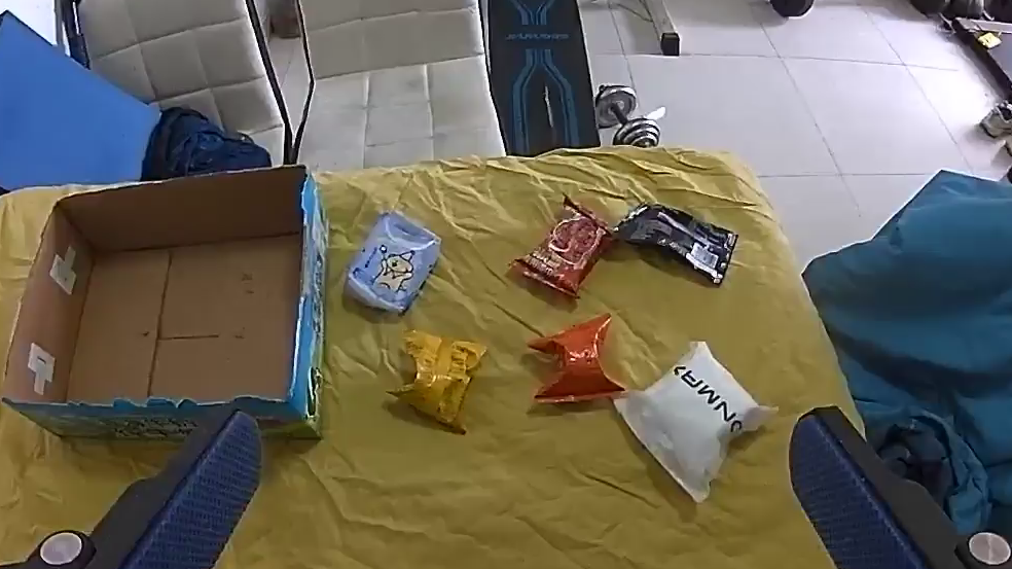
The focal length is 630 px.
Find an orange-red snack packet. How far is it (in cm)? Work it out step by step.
Location: (578, 346)
Opposite edges: (567, 329), (582, 400)
Size in pixels = √((582 − 567)² + (400 − 329)²) = 73 px
Actual size ≈ 6.8 cm
Distance = focal length × actual size ÷ size in pixels = 630 × 6.8 ÷ 73 = 58.7 cm
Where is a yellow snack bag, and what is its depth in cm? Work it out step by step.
Location: (446, 364)
Opposite edges: (426, 414), (445, 340)
Size in pixels = √((445 − 426)² + (414 − 340)²) = 76 px
Actual size ≈ 7.4 cm
Distance = focal length × actual size ÷ size in pixels = 630 × 7.4 ÷ 76 = 61.3 cm
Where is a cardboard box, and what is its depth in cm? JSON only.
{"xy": [172, 304], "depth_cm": 63.9}
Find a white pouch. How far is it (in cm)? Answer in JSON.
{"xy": [686, 420], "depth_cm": 52.7}
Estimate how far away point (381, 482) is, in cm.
53.5
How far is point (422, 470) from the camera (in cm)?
54.5
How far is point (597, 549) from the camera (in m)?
0.503
